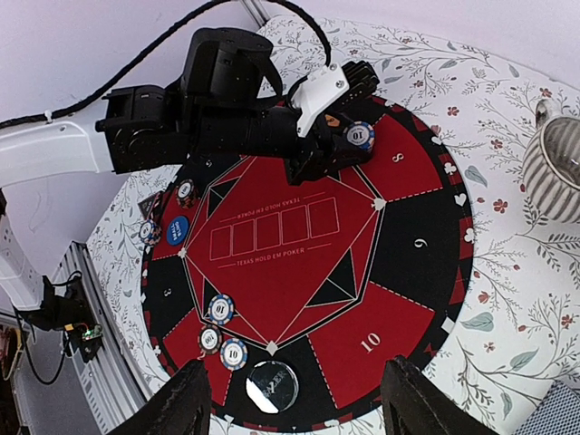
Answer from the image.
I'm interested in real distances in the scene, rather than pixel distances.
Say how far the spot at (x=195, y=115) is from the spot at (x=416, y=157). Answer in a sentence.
The direct distance between the spot at (x=195, y=115) and the spot at (x=416, y=157) works out to 0.250 m.

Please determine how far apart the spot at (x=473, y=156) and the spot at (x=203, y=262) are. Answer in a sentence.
From the spot at (x=473, y=156) to the spot at (x=203, y=262) it is 0.376 m.

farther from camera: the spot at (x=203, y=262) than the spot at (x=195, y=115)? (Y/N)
Y

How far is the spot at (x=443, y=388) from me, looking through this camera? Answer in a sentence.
The camera sees the spot at (x=443, y=388) at a depth of 0.236 m.

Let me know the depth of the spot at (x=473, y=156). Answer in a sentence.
From where the picture was taken, the spot at (x=473, y=156) is about 0.312 m away.

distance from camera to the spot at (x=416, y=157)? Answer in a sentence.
Measured from the camera, the spot at (x=416, y=157) is 0.343 m away.

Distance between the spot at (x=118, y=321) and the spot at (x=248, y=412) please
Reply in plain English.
Straight-line distance, the spot at (x=118, y=321) to the spot at (x=248, y=412): 0.295 m.

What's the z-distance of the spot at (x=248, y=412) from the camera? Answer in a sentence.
The spot at (x=248, y=412) lies at roughly 0.303 m from the camera.

